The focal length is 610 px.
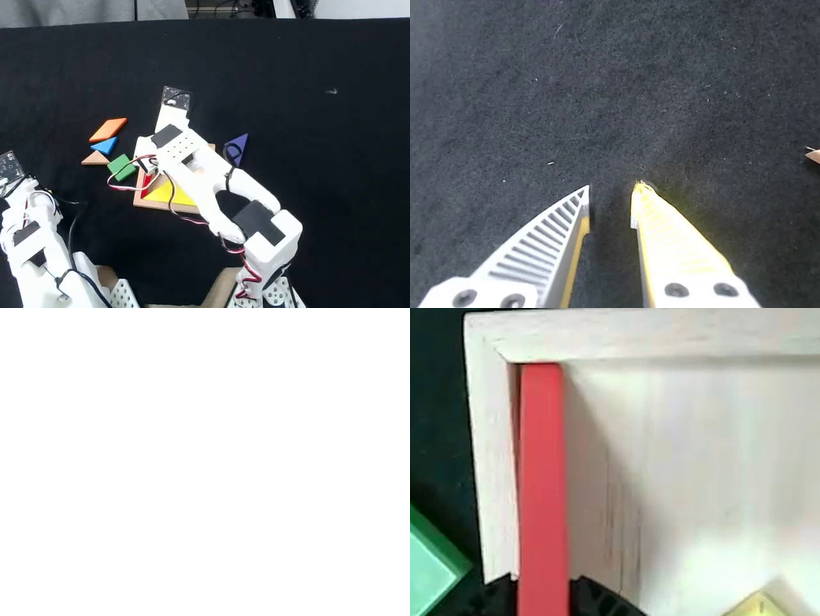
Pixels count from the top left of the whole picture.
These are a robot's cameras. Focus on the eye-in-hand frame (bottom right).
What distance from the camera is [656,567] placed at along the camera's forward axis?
0.142 metres

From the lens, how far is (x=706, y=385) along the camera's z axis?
131mm

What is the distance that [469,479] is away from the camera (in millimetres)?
147

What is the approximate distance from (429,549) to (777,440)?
0.084 m

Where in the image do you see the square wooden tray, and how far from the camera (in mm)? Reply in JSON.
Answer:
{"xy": [694, 327], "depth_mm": 127}

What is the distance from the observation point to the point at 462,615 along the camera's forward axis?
111 mm

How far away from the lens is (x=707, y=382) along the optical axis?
131 millimetres

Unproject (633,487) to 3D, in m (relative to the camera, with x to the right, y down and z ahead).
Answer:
(0.004, 0.006, 0.139)

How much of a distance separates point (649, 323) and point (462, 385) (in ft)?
0.149

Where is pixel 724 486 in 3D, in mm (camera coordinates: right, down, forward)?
(24, 5, 135)

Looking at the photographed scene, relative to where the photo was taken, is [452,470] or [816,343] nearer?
[816,343]

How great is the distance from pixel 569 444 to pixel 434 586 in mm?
49

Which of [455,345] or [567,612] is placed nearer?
[567,612]

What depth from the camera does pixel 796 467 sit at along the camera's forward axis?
13.1 centimetres

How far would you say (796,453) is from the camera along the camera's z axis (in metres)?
0.131

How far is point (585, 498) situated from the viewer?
14.1cm

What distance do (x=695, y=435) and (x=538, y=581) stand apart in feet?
0.152
